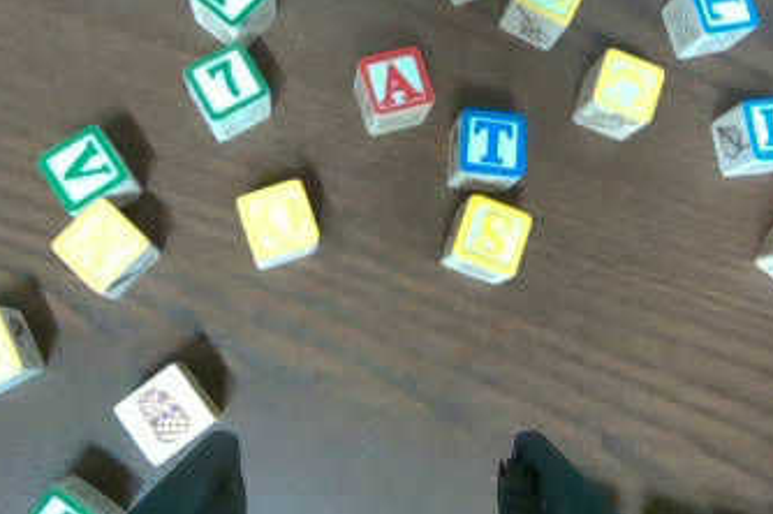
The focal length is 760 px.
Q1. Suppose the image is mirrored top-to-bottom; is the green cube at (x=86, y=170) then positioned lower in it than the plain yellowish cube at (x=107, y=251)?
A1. Yes

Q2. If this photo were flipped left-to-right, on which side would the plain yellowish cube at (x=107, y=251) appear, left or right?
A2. Right

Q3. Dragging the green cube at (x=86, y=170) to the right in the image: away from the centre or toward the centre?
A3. Toward the centre

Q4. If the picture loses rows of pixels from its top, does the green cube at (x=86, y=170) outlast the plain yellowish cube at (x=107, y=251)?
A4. No

